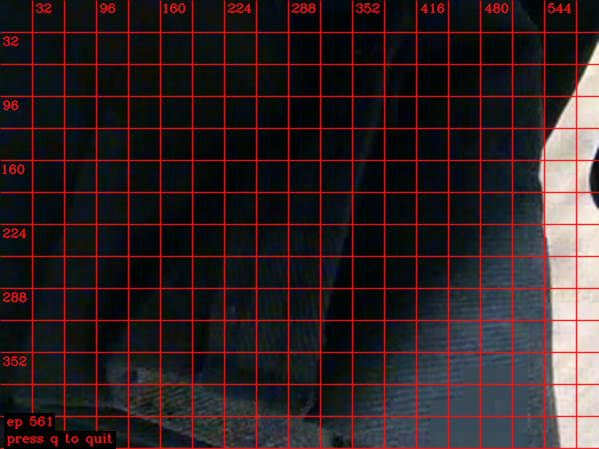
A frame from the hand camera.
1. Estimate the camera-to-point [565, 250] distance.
24.0 inches
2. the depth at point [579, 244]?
23.9 inches
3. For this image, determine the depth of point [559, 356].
23.9 inches
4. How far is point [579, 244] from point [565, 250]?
0.5 inches
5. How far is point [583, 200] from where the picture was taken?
23.8 inches
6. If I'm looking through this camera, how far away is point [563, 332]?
23.9 inches
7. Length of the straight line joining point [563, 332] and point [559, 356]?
0.8 inches
